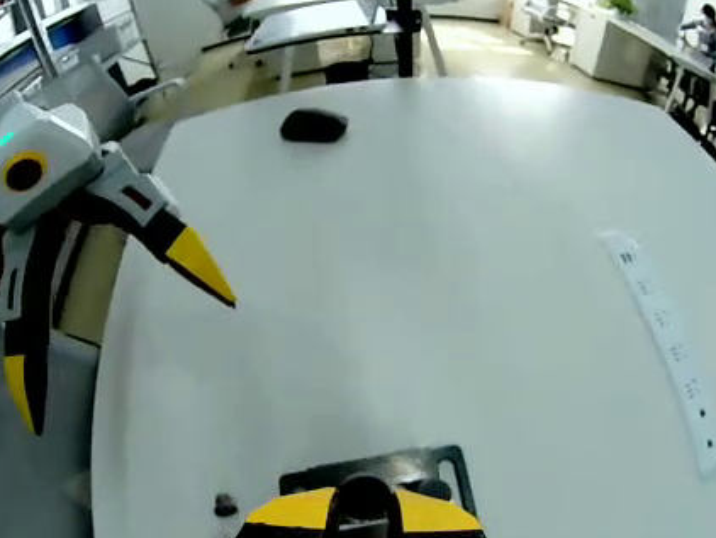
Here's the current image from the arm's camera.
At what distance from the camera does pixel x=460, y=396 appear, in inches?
The camera is separated from pixel x=460, y=396 by 10.4 in.
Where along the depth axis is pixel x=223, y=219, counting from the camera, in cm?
The z-distance from the camera to pixel x=223, y=219 is 40.5 cm.
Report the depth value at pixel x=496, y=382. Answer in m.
The distance from the camera to pixel x=496, y=382 is 0.269 m.
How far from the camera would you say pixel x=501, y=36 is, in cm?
Measured from the camera, pixel x=501, y=36 is 332.3 cm away.
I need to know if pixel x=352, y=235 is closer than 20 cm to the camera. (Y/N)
N.
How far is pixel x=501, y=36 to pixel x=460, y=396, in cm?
The estimated distance from pixel x=460, y=396 to pixel x=501, y=36 is 446.9 cm.
